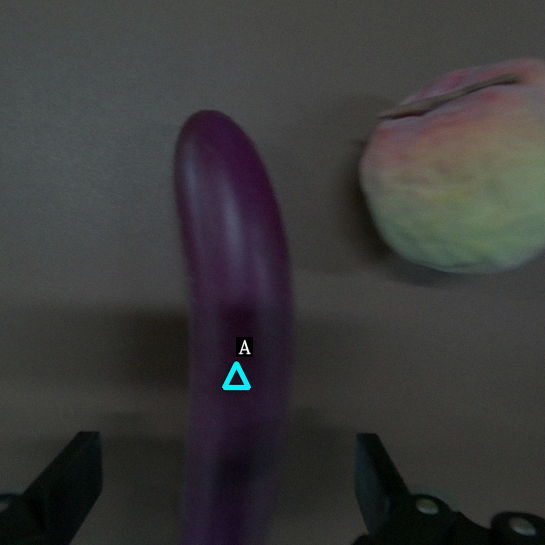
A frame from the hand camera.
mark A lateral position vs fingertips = right: 0.003 m
